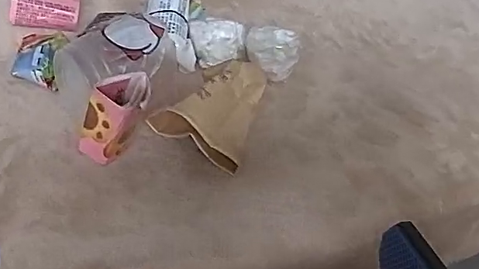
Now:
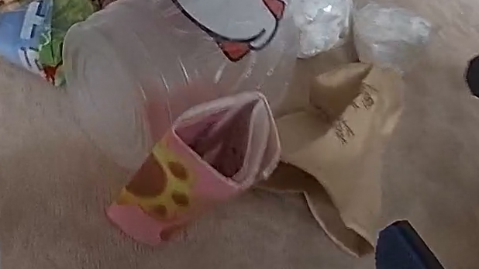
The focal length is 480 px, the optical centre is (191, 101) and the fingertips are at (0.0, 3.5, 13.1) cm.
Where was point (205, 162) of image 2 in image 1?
[111, 101]
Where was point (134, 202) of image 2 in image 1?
[87, 134]
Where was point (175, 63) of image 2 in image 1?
[102, 64]
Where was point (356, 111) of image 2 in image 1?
[213, 82]
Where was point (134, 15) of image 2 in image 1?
[84, 43]
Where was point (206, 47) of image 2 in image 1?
[119, 55]
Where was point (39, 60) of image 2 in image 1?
[42, 76]
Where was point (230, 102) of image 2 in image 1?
[126, 76]
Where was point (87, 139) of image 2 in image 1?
[68, 113]
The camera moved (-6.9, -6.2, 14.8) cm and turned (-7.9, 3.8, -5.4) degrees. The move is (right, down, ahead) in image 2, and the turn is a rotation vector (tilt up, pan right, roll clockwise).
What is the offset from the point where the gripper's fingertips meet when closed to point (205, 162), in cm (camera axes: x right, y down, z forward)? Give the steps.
In image 1: (111, 101)
Lens distortion: small
Without the rotation = (111, 101) rotated by (7.9, -3.8, 5.4) degrees = (80, 25)
Parallax in y = 25 − 162 = -137 px
Pixels from centre = 25 − 101 = -76 px
Depth = (focal length × move down − pixels from centre × move ahead) ÷ parallax = (480 × (-6.2) − (-76) × 14.8) ÷ (-137) = (-2976 − (-1124.8)) ÷ (-137) = -1851.2 ÷ (-137) = 13.5 cm
Right of the camera = (x − centre x) × depth ÷ focal length = (205 − 191) × 13.5 ÷ 480 = 0.4 cm
Down from the camera = (y − centre y) × depth ÷ focal length = (162 − 101) × 13.5 ÷ 480 = 1.7 cm
Offset = (right, down, depth) − fingertips = (0.4, 1.7, 13.5) − (0.0, 3.5, 13.1) = (0.4, -1.8, 0.4) cm
Is that point where the fingertips would close? maybe
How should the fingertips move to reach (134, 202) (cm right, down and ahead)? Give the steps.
In image 1: (87, 134)
Lens distortion: small
Without the rotation = (87, 134) rotated by (7.9, -3.8, 5.4) degrees = (53, 56)
Parallax in y = 56 − 202 = -146 px
Pixels from centre = 56 − 101 = -45 px
Depth = (focal length × move down − pixels from centre × move ahead) ÷ parallax = (480 × (-6.2) − (-45) × 14.8) ÷ (-146) = (-2976 − (-666)) ÷ (-146) = -2310 ÷ (-146) = 15.8 cm
Right of the camera = (x − centre x) × depth ÷ focal length = (134 − 191) × 15.8 ÷ 480 = -1.9 cm
Down from the camera = (y − centre y) × depth ÷ focal length = (202 − 101) × 15.8 ÷ 480 = 3.3 cm
Offset = (right, down, depth) − fingertips = (-1.9, 3.3, 15.8) − (0.0, 3.5, 13.1) = (-1.9, -0.2, 2.7) cm
Is that point where the fingertips would close? no
